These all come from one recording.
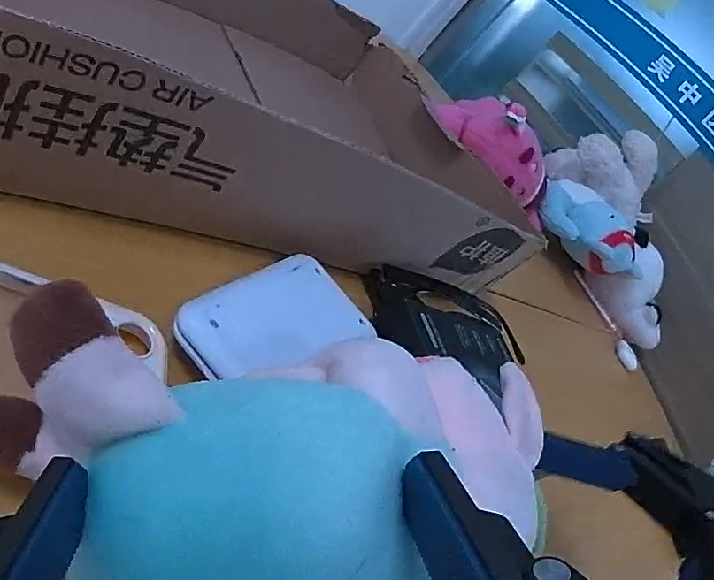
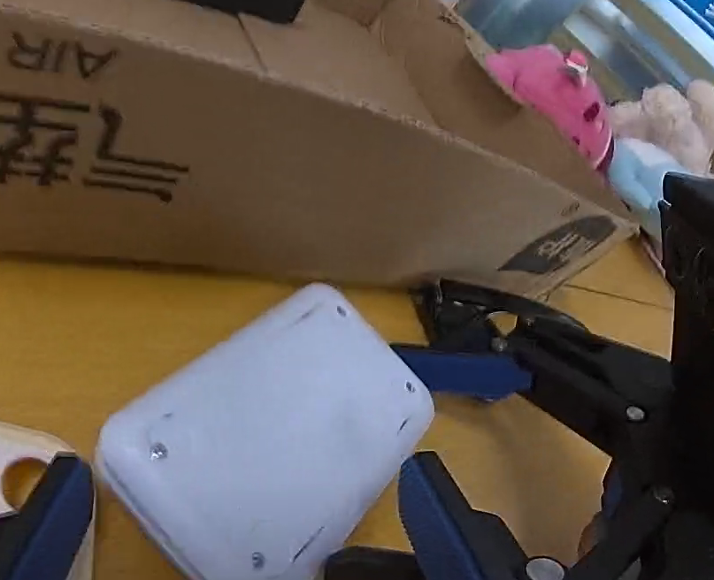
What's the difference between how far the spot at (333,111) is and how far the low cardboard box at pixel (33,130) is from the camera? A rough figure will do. 33 millimetres
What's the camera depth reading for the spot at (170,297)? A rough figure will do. 178 millimetres
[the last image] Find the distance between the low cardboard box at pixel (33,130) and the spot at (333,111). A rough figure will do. 78 millimetres
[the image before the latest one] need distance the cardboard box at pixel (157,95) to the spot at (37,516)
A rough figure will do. 166 millimetres
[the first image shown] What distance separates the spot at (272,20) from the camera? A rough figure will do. 534 millimetres
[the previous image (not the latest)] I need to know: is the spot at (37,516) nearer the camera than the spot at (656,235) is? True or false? True
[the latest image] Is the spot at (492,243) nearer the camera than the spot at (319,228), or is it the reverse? The spot at (319,228)
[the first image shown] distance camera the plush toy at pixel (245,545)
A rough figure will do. 92 millimetres
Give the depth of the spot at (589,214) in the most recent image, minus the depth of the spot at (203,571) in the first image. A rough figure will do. 160 millimetres
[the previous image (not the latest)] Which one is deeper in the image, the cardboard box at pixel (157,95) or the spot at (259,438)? The cardboard box at pixel (157,95)
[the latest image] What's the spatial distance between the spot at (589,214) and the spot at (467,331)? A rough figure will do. 86 millimetres
